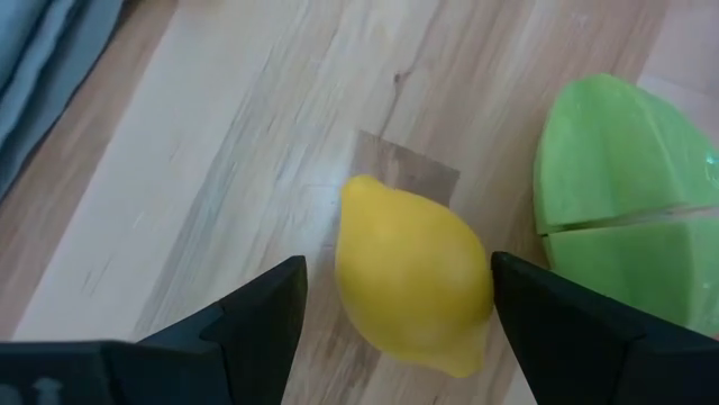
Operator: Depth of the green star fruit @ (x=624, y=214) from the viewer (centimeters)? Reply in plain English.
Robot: From where the picture was taken, the green star fruit @ (x=624, y=214) is about 9.1 centimeters away.
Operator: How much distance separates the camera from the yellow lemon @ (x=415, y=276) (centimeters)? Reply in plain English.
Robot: The distance from the camera to the yellow lemon @ (x=415, y=276) is 9.6 centimeters.
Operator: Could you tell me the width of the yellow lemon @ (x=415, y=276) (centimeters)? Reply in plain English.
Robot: The real width of the yellow lemon @ (x=415, y=276) is roughly 4.5 centimeters.
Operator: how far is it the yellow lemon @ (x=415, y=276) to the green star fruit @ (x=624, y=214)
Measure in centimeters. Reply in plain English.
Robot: distance from the yellow lemon @ (x=415, y=276) to the green star fruit @ (x=624, y=214) is roughly 5.5 centimeters
